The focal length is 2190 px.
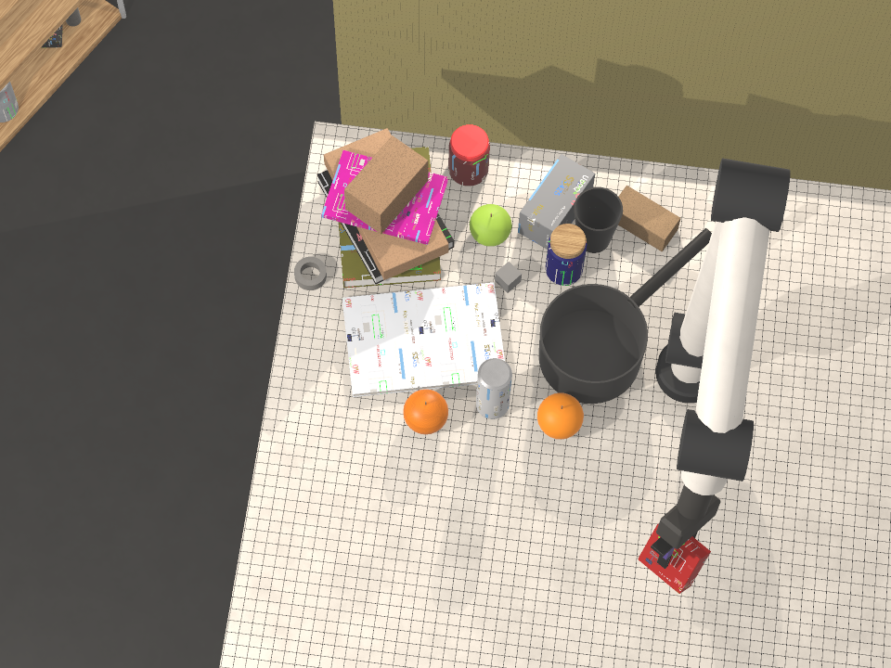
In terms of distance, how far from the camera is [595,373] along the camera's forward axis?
3512 mm

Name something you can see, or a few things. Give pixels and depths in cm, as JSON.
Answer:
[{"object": "book", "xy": [420, 338], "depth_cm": 352.3}, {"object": "jar", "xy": [565, 254], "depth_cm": 347.0}]

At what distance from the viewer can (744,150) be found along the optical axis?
13.565ft

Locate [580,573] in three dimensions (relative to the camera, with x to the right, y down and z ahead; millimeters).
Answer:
(209, 370, 3385)

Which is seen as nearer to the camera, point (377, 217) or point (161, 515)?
point (377, 217)

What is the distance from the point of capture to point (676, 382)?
3.47 m

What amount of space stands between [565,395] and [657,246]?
12.92 inches

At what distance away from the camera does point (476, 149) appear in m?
3.56

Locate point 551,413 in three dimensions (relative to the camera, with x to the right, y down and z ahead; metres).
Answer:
(0.166, 0.124, 3.419)

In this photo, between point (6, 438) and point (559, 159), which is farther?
point (6, 438)

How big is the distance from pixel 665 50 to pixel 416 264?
2.169 feet

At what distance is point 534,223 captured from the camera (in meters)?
3.54

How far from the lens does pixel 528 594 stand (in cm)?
337.1

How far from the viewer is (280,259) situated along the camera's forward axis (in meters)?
4.36

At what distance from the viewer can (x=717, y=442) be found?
277.1 centimetres

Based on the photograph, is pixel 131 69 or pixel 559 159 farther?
pixel 131 69

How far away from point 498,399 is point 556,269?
257 millimetres

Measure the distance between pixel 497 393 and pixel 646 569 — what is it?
35.7 centimetres
